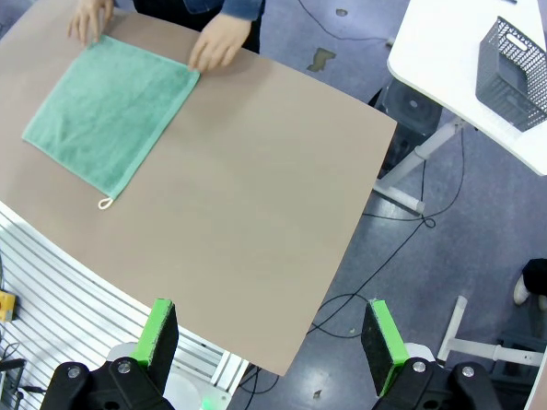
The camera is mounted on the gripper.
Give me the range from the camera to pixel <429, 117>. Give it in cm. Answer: About 127.6 centimetres.
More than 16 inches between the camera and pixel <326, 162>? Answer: Yep.
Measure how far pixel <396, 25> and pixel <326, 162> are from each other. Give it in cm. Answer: About 186.1 centimetres.
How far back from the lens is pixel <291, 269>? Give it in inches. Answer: About 24.4 inches.
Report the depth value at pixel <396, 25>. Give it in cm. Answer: About 195.4 centimetres.
